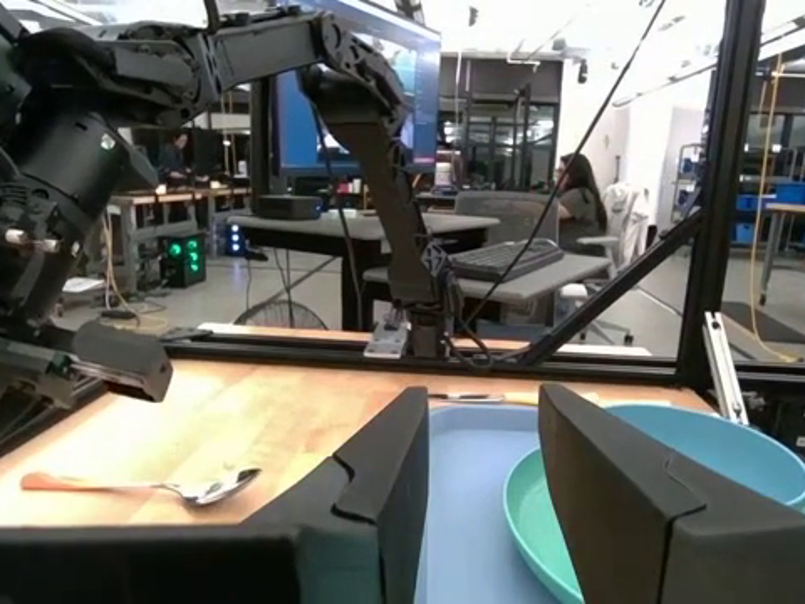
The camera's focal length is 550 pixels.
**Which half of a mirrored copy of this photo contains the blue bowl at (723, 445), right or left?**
left

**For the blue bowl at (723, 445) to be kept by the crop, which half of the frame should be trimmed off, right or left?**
left

